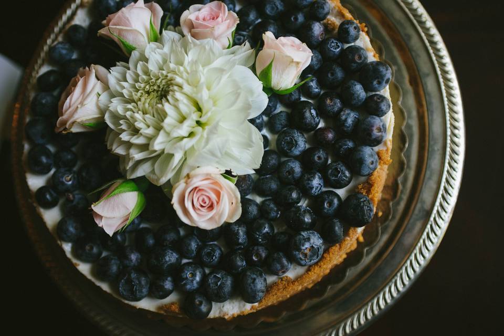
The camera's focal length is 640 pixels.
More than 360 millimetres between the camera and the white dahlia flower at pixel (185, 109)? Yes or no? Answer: No.
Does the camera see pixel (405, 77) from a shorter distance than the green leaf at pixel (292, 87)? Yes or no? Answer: No.
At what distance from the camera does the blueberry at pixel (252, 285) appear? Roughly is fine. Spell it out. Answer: Three hundred ten millimetres.
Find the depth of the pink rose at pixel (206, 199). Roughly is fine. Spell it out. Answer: Two hundred seventy-two millimetres.
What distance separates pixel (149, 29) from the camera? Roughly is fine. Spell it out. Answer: Two hundred ninety-nine millimetres.
